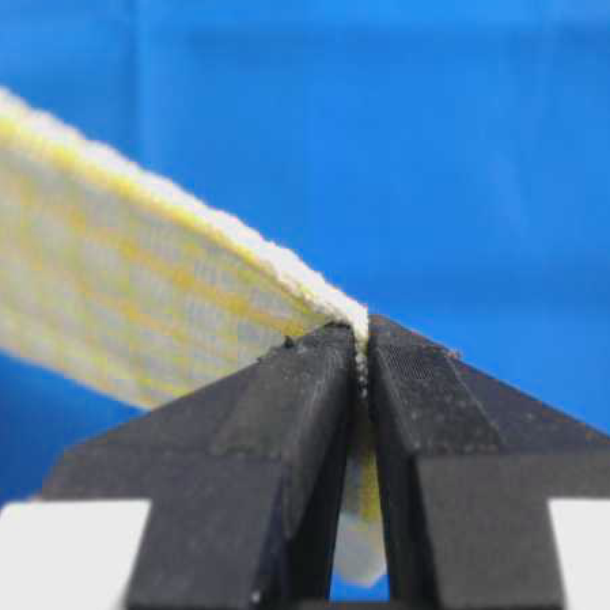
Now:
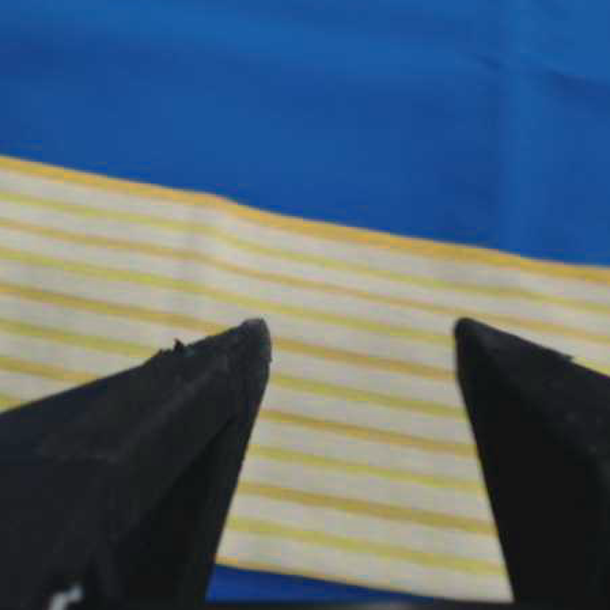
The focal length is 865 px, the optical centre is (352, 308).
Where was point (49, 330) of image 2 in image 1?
out of view
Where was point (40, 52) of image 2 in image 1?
out of view
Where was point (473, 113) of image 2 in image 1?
[125, 90]
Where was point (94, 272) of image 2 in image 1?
out of view
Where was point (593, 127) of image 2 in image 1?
[254, 79]
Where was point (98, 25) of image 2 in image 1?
out of view
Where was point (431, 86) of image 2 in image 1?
[77, 70]
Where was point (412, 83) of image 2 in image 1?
[56, 71]
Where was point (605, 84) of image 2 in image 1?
[262, 33]
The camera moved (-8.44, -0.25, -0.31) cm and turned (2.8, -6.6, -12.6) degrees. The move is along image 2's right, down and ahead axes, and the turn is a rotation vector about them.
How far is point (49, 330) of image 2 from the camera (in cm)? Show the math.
Match in image 1: out of view, so can't triangulate
Estimated depth ≈ 30.1 cm
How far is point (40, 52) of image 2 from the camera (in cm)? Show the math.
Match in image 1: out of view, so can't triangulate
Estimated depth ≈ 35.4 cm
